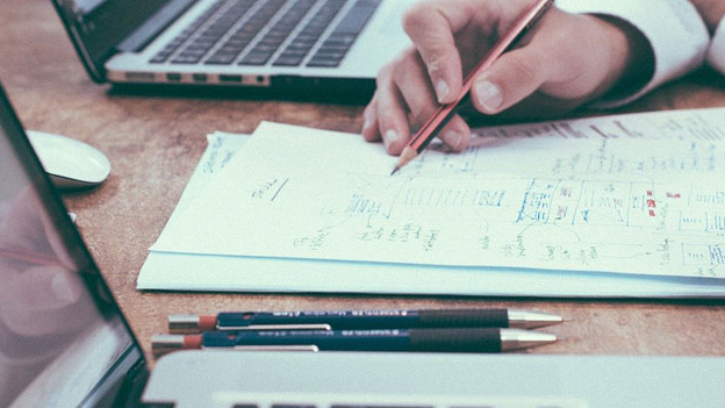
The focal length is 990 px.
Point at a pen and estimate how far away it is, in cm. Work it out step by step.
Location: (360, 341)
Edge pixels: (151, 341), (555, 338)
Apparent size = √((555 − 151)² + (341 − 338)²) = 404 px
Physical size ≈ 14.3 cm
Distance from the camera = focal length × physical size / apparent size = 990 × 14.3 / 404 = 35.0 cm
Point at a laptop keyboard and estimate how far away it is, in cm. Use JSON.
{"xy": [279, 23], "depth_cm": 65.4}
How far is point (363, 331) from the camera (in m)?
0.35
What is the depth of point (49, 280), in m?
0.33
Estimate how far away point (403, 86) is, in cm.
52.3
